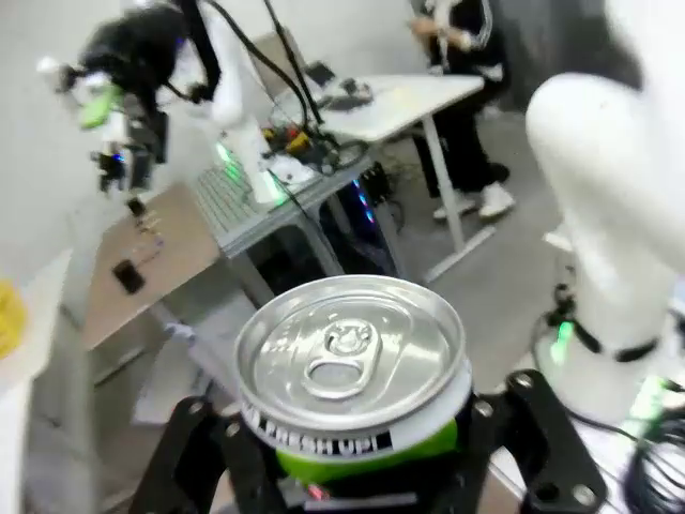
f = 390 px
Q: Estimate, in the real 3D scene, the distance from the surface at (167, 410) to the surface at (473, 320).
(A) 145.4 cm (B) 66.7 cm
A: A
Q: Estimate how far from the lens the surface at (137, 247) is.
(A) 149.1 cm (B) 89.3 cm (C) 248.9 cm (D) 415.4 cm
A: A
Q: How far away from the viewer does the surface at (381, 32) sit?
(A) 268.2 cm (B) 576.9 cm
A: A
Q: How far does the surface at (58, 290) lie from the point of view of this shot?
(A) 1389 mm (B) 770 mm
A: A
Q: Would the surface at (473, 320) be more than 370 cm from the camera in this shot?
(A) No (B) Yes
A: A
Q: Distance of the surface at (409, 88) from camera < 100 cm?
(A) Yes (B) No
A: B
